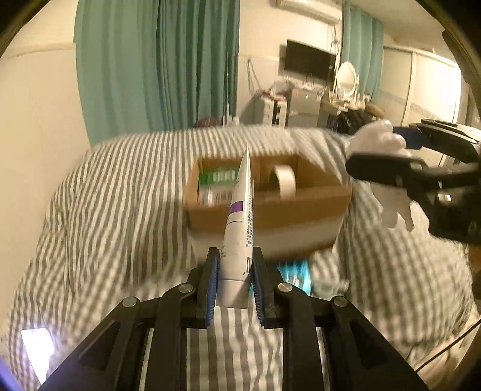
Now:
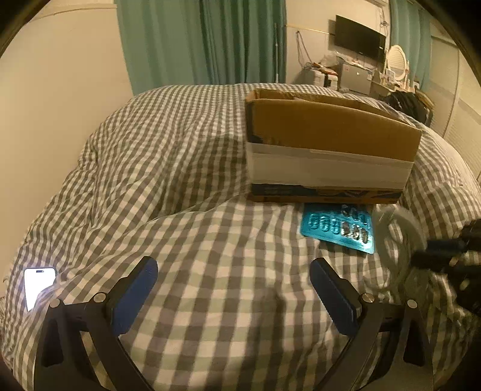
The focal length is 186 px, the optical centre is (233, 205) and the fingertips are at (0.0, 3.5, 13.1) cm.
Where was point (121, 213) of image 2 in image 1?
[99, 288]
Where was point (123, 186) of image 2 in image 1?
[95, 261]
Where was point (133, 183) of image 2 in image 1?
[102, 257]
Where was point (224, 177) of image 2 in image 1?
[177, 244]
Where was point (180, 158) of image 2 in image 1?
[138, 226]
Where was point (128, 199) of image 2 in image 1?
[101, 274]
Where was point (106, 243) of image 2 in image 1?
[93, 314]
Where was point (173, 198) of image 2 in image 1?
[137, 270]
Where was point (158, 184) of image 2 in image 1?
[123, 256]
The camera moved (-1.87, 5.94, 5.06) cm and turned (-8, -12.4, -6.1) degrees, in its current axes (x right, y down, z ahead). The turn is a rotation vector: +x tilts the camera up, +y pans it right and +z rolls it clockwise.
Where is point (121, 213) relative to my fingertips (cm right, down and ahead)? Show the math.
Same point in image 1: (99, 288)
Lens distortion: too large to triangulate
Depth ≈ 20.2 cm
Right of the camera ≈ -14.0 cm
Down from the camera ≈ 1.0 cm
Offset = (right, down, depth) − fingertips = (-14.0, 1.0, 20.2) − (0.0, 3.5, 13.1) = (-14.0, -2.5, 7.1) cm
Would closing now pinch that exact spot? no
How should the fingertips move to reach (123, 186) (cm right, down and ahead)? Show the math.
Same point in image 1: (95, 261)
Lens distortion: too large to triangulate
Depth ≈ 22.8 cm
Right of the camera ≈ -15.5 cm
Down from the camera ≈ -2.7 cm
Offset = (right, down, depth) − fingertips = (-15.5, -2.7, 22.8) − (0.0, 3.5, 13.1) = (-15.5, -6.2, 9.7) cm
Would closing now pinch that exact spot? no
